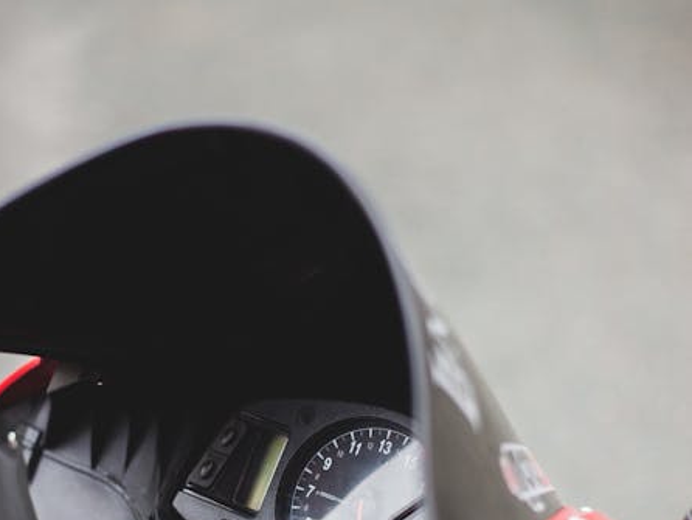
**Question:** Find the real distance, not the image one, between the tachometer dial at (356, 486) and the instrument cluster at (323, 492). (in mm)
**Answer:** 20 mm

